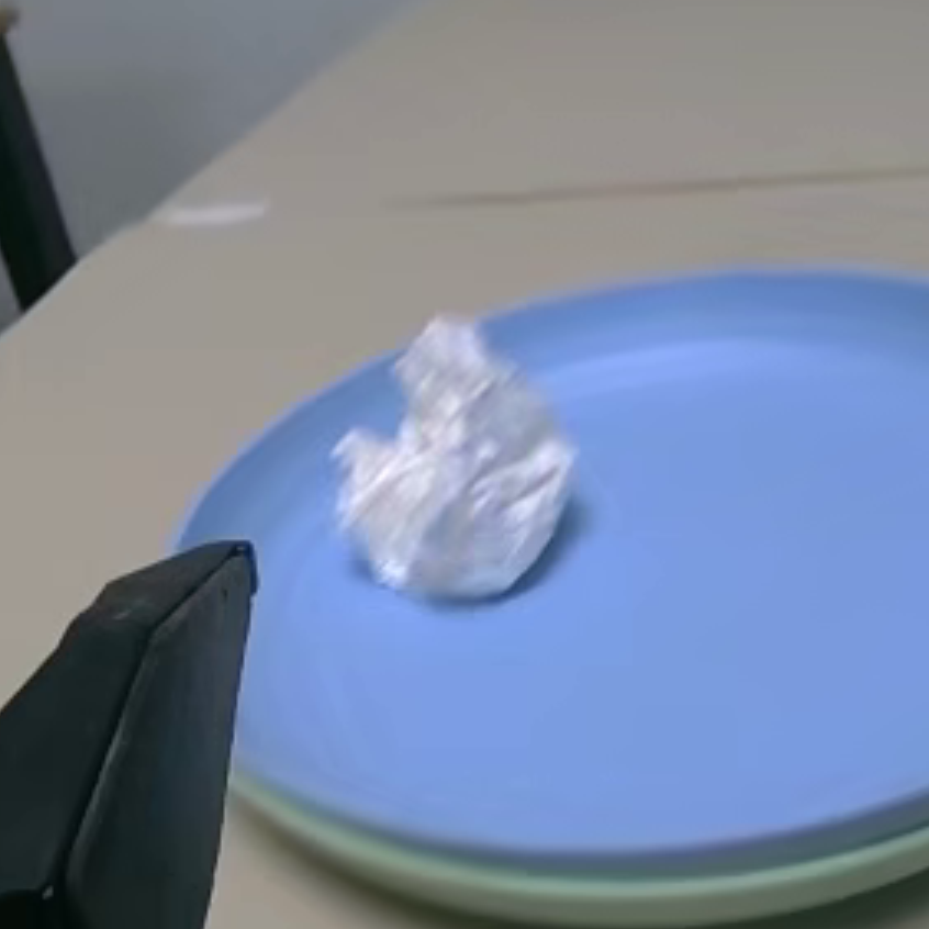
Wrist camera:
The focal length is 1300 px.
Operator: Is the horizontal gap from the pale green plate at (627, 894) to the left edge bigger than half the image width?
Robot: yes
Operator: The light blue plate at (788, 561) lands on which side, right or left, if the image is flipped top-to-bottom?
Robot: right
